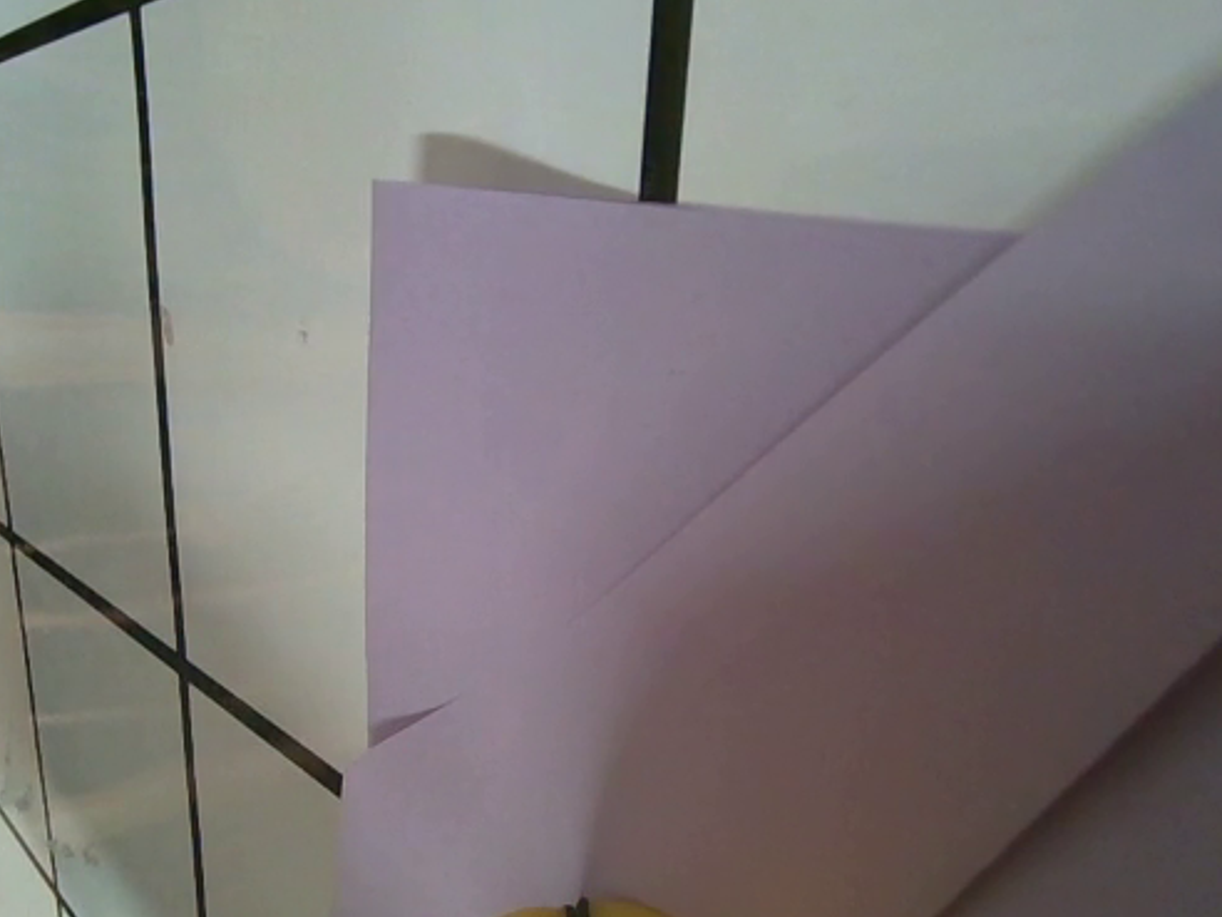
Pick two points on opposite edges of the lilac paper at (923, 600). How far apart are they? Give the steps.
Real size ≈ 2.9 cm
Endpoints: (792, 434), (1067, 781)
Apparent size = √((1067 − 792)² + (781 − 434)²) = 443 px
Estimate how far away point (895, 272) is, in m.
0.062
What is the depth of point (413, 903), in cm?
12.1
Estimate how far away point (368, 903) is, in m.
0.129
